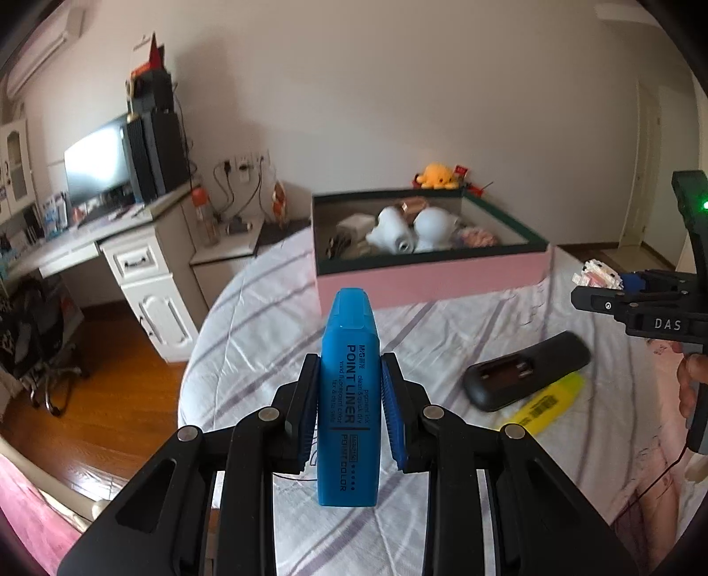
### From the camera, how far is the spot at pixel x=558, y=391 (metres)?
0.154

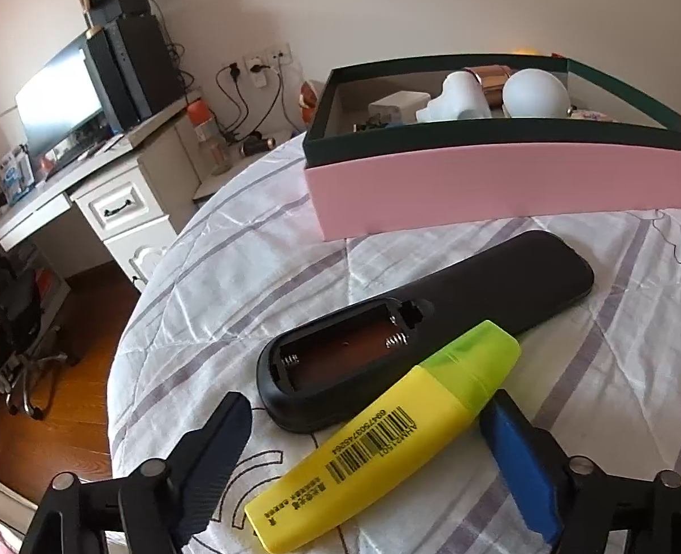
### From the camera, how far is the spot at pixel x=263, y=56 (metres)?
1.054

